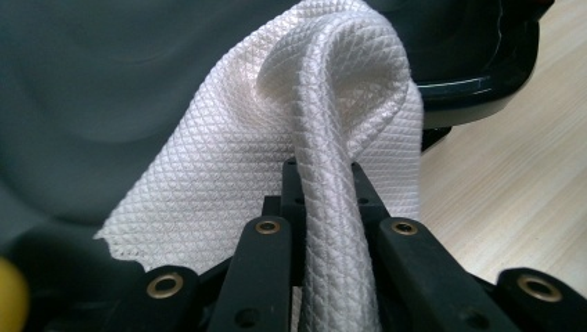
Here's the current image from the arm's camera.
further back: the white waffle-weave cloth at (305, 139) or pixel (356, 137): pixel (356, 137)
estimated depth of pixel (267, 168): 145 millimetres
shallower of pixel (512, 234) and pixel (371, 267): pixel (371, 267)
deeper of pixel (565, 186) and pixel (571, 284): pixel (565, 186)
pixel (270, 228) distance from viewpoint: 76 millimetres
